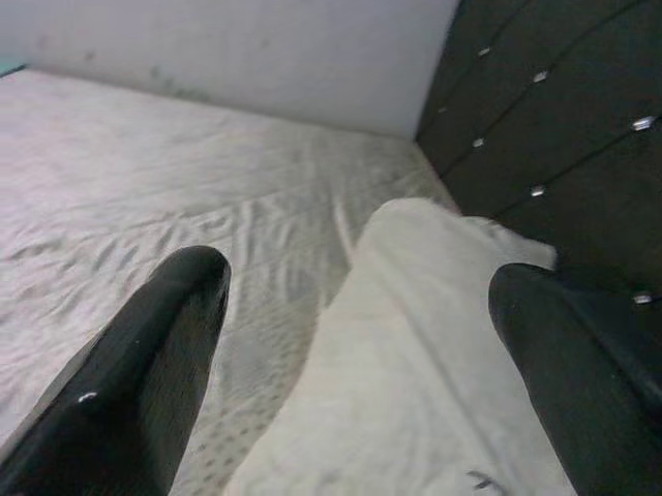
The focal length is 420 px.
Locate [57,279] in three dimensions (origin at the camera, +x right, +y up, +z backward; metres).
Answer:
(-0.396, -0.041, -0.592)

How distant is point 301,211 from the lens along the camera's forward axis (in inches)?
35.41

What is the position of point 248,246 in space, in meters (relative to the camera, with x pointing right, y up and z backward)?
(-0.158, 0.006, -0.756)

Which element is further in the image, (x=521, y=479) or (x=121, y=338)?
(x=521, y=479)

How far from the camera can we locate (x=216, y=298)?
0.301 ft

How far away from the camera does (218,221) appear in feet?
2.62

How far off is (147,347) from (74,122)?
3.817 feet

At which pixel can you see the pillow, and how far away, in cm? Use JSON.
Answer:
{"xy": [414, 352], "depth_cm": 42.2}

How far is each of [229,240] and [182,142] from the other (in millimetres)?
427

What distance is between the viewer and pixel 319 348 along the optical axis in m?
0.47

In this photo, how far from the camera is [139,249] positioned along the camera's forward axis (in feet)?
2.24

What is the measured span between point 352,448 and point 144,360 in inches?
13.39

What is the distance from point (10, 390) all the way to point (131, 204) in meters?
0.41

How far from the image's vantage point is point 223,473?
1.409 feet

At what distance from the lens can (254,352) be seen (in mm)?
566

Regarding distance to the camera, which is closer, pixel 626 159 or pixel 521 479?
pixel 521 479

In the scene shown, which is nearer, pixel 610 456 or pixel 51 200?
pixel 610 456

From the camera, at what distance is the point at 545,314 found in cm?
8.0
